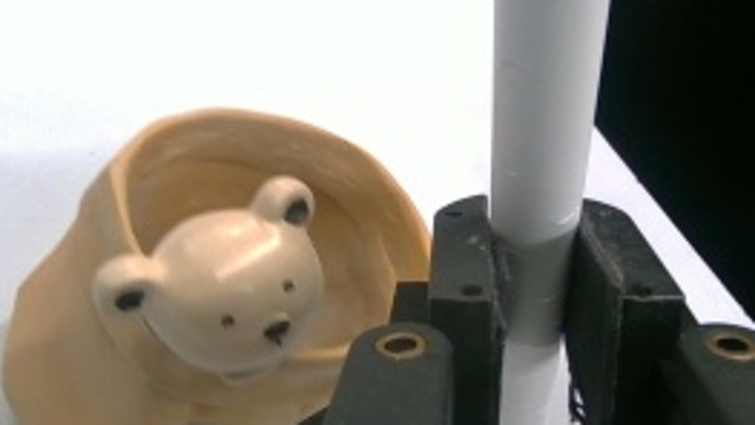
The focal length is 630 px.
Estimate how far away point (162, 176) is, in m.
0.144
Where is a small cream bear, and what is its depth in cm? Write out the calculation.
Position in the image: (219, 285)
Opposite edges: (189, 220), (260, 371)
Size in pixels = sqrt((260 - 189)^2 + (371 - 220)^2) = 167 px
True size ≈ 2.7 cm
Distance = focal length * true size / size in pixels = 630 * 2.7 / 167 = 10.2 cm
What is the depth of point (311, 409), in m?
0.134
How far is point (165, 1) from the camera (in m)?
0.272
